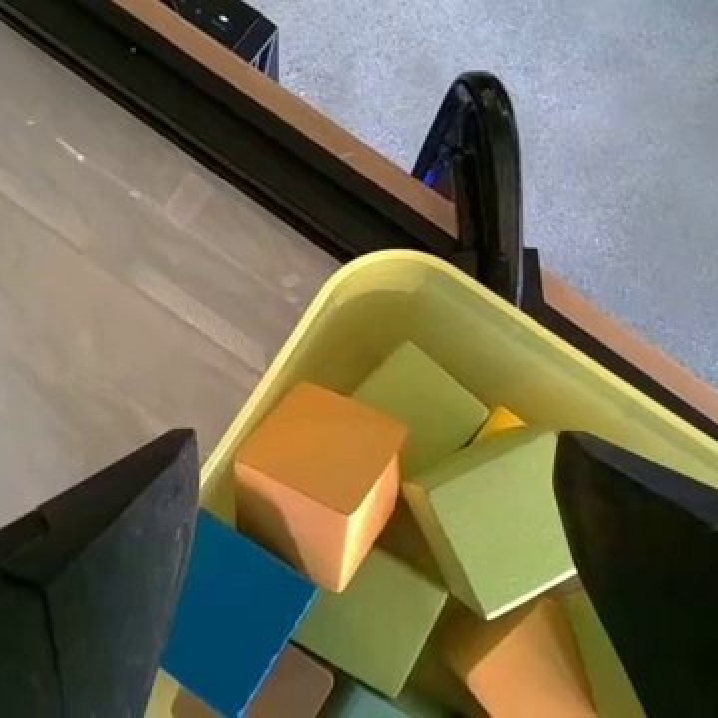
Lateral offset, tool tip to the orange block at <318, 457>? Tell me briefly.
8 mm left.
In the wrist camera's image, what's the vertical gap between the green block at <365, 627> and the gripper's pointing direction? Tell me briefly.
Move 56 mm down.
